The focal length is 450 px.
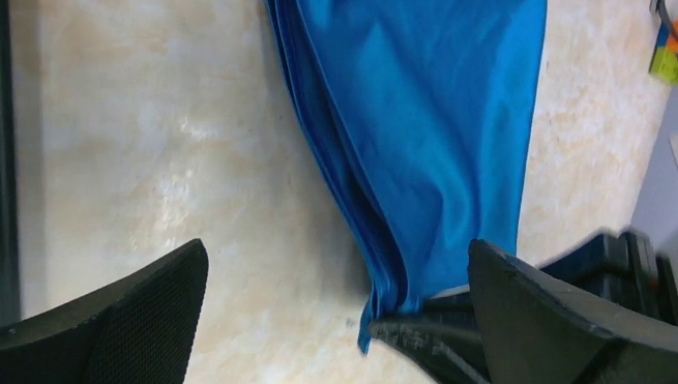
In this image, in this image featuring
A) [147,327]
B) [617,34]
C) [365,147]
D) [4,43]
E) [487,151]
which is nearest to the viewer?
[147,327]

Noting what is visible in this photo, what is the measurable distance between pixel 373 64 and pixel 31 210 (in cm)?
18.0

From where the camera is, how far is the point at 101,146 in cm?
17.8

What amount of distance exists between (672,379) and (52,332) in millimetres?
93

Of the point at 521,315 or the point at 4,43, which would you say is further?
the point at 4,43

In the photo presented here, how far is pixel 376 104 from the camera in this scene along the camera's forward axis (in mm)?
265

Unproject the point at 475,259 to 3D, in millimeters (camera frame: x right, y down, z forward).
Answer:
(43, 21, 142)

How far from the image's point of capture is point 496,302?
122mm

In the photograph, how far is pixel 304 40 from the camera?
0.222 metres

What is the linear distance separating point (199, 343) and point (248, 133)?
4.36 inches

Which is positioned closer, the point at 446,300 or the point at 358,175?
the point at 446,300

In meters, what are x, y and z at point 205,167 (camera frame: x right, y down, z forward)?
(-0.062, -0.012, 0.209)

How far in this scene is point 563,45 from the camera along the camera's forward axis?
40.3 cm

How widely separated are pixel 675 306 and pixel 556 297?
0.106 metres

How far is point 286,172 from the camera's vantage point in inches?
9.43

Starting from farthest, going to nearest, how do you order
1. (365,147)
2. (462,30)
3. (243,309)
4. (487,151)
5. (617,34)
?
(617,34) > (487,151) > (462,30) > (365,147) > (243,309)

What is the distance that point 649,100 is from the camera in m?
0.587

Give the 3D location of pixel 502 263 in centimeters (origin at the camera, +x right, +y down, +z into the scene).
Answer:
(4.4, 1.9, 11.9)

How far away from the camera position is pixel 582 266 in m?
0.183

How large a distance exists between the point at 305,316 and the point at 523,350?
0.610 ft

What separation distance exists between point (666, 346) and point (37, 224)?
0.194 meters

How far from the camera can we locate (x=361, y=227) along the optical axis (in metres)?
0.263

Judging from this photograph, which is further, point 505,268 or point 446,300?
point 446,300
